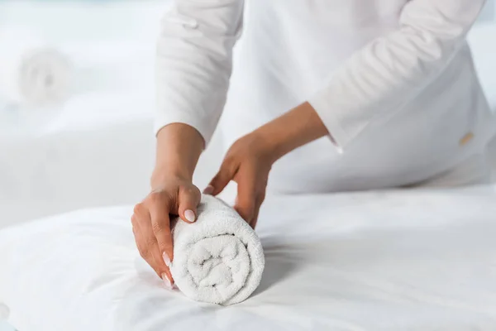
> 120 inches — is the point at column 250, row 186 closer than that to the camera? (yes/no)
yes
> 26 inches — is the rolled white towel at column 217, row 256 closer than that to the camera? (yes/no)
no
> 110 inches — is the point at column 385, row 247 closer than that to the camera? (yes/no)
yes
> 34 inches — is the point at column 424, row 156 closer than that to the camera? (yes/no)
no
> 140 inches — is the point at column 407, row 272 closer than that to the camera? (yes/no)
yes
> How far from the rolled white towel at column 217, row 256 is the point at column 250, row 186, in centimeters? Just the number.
19.0
